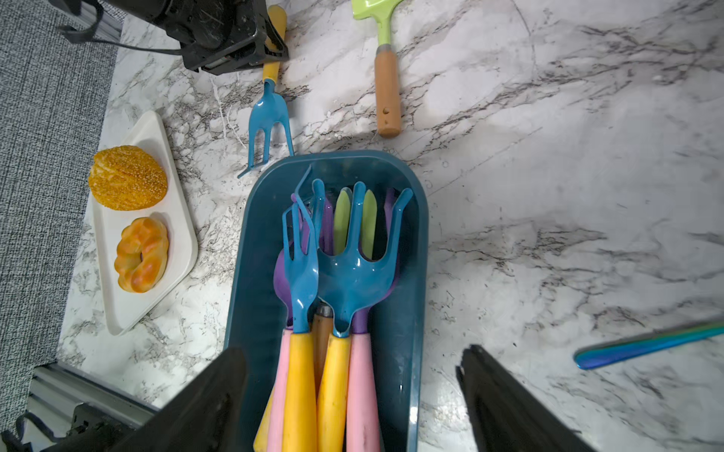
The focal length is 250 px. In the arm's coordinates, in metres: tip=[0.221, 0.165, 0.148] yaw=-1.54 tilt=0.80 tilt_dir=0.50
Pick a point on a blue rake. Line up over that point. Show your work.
Blue rake: at (269, 113)
Going straight down, the gripper lands at: (422, 318)
Error right in the picture ≈ -0.160 m
Error up in the picture ≈ 0.209 m
Picture right, in the arm's axes = (cos(yaw), sin(yaw)) = (cos(-1.54), sin(-1.54)) = (0.031, -1.000)
Picture up, in the arm's axes = (-sin(yaw), cos(yaw)) = (1.000, 0.031)
Move = error right × picture right + error up × picture up = -0.160 × (0.031, -1.000) + 0.209 × (1.000, 0.031) = (0.204, 0.166) m
Target = tip + move = (0.221, 0.165) + (0.204, 0.166) = (0.425, 0.331) m
Length of the move = √(0.204² + 0.166²) = 0.263 m
Lined up already (within 0.02 m)? 0.263 ≥ 0.02, so no
